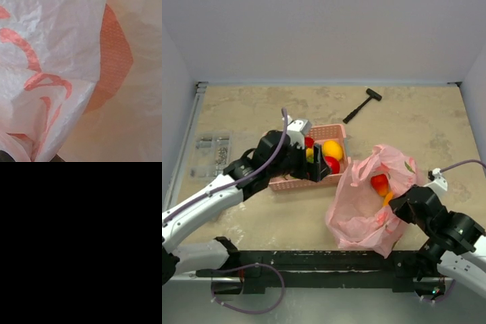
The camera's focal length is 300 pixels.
Q1. Give me the depth of the point at <7, 158>. Give it in m. Use a full sentence.
A1. Looking through the camera, the point at <7, 158> is about 0.096 metres away.

Q2. Give me the depth of the point at <7, 132>. Give it in m. Use a full sentence.
A2. Looking through the camera, the point at <7, 132> is about 0.119 metres away.

Q3. Give me the depth of the point at <114, 27>. Give it in m. Use a full sentence.
A3. Looking through the camera, the point at <114, 27> is about 0.199 metres away.

Q4. Give me the depth of the point at <136, 28>. Give it in m. Use a full sentence.
A4. Looking through the camera, the point at <136, 28> is about 0.202 metres away.

Q5. Give me the depth of the point at <17, 22>. Give it in m. Use a full sentence.
A5. Looking through the camera, the point at <17, 22> is about 0.121 metres away.

Q6. Give me the depth of the point at <121, 10>. Give it in m. Use a full sentence.
A6. Looking through the camera, the point at <121, 10> is about 0.197 metres away.

